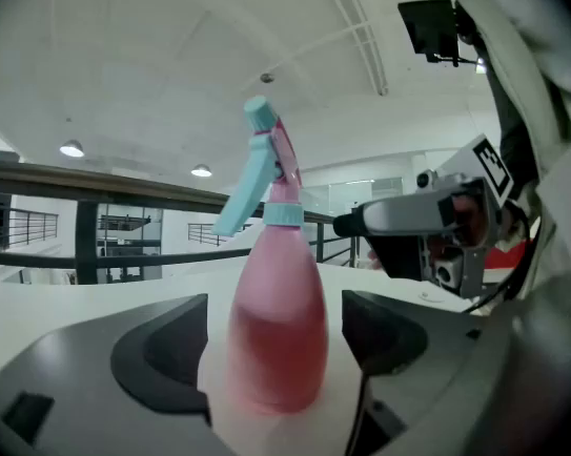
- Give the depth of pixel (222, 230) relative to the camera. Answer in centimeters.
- 7.2 centimeters
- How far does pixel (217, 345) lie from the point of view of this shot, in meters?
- 0.171 meters
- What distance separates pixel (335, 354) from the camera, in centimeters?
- 16.9 centimeters
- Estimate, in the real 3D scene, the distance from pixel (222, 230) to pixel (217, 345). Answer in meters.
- 0.190 meters
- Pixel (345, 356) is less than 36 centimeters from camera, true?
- yep
